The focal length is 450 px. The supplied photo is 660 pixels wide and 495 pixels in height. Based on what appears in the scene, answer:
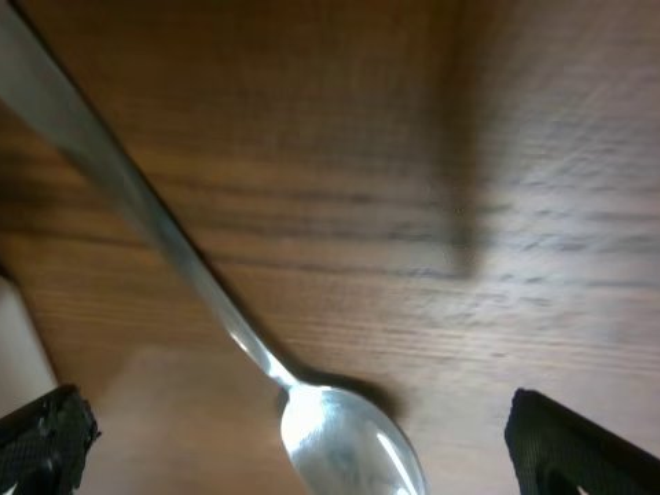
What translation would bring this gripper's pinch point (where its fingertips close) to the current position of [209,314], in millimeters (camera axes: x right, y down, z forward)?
(-27, -16, 30)

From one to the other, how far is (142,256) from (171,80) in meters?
0.048

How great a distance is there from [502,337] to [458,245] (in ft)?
0.113

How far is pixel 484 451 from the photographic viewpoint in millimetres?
158

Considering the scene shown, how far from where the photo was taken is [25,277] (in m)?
0.120

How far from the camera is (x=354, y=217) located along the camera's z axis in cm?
10.3

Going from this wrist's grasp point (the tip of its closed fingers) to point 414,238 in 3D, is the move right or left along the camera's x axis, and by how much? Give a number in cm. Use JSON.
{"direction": "right", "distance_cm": 2.7}

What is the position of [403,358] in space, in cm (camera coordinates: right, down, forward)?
(2.1, 3.2, 13.1)

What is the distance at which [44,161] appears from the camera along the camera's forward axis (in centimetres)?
9.8

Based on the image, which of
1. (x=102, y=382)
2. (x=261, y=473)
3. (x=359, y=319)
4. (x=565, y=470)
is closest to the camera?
(x=565, y=470)

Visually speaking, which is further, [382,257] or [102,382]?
[102,382]

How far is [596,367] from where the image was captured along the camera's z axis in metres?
0.129

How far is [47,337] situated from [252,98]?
0.106 metres

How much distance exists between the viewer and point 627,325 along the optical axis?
4.68 inches

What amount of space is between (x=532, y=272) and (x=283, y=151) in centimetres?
6.6

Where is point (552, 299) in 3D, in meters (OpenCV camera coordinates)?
(0.055, 0.013, 0.115)

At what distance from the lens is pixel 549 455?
0.083 metres

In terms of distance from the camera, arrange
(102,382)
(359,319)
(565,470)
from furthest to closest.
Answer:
(102,382), (359,319), (565,470)

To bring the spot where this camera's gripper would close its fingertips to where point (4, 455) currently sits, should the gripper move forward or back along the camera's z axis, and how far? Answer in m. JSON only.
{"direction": "back", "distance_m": 0.030}

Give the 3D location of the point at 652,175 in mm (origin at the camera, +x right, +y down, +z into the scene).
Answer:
(65, -15, 94)

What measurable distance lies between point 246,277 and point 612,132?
8.6 centimetres

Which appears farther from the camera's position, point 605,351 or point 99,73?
point 605,351

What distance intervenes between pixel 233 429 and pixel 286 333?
0.058 metres

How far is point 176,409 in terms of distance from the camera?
0.154m

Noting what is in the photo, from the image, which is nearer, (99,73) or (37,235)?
(99,73)

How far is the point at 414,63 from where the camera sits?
3.25 inches

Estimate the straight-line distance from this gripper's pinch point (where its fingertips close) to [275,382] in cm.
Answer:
4.9
